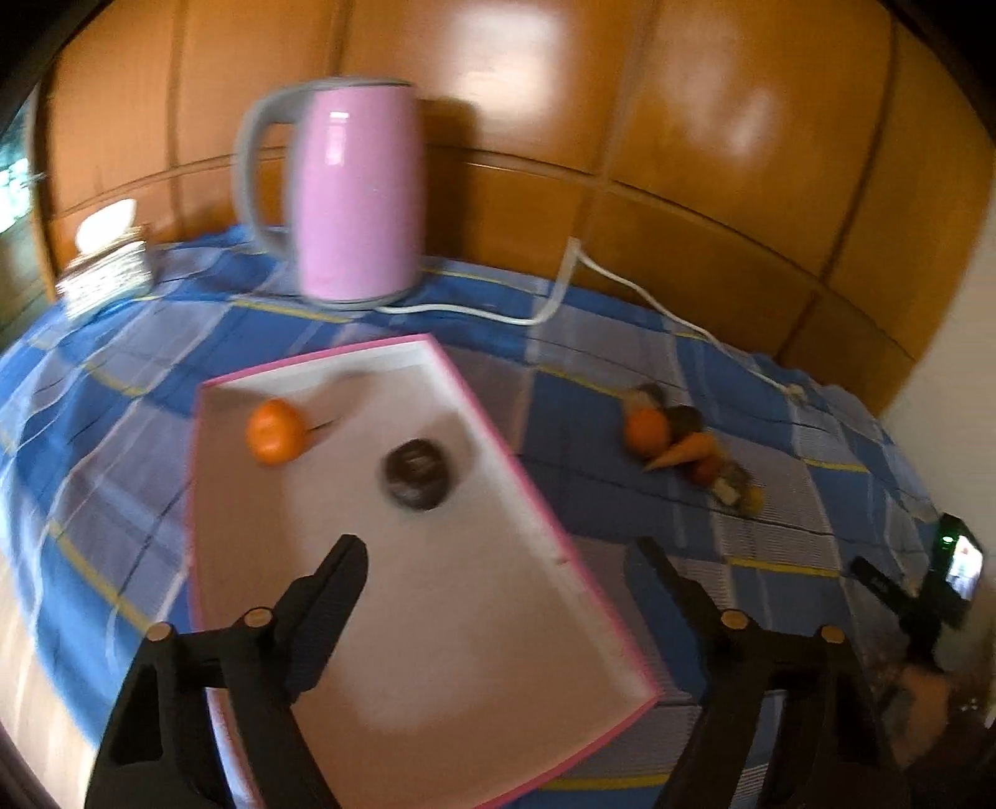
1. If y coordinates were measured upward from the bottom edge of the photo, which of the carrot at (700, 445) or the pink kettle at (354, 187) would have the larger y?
The pink kettle.
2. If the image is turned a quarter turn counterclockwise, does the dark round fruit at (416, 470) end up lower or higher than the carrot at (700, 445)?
Lower.
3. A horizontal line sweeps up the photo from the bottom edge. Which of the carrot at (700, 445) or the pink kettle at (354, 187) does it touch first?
The carrot.
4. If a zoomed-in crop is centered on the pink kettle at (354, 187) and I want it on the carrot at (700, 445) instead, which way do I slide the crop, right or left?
Right.
